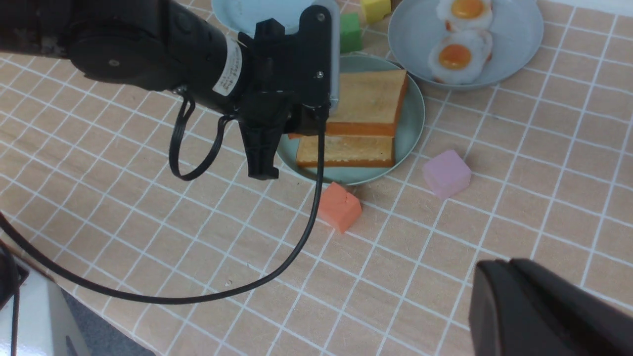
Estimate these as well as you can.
<question>Tell me the distance from the camera to point (343, 326). In centimeters, please. Just the number.</question>
<answer>44.5</answer>
<question>Point (538, 222) vs point (144, 195): is the first one farther from the camera?</question>
<answer>no</answer>
<question>What's the depth of point (60, 22) in this frame? In centimeters, please. Just the number.</question>
<answer>25.3</answer>
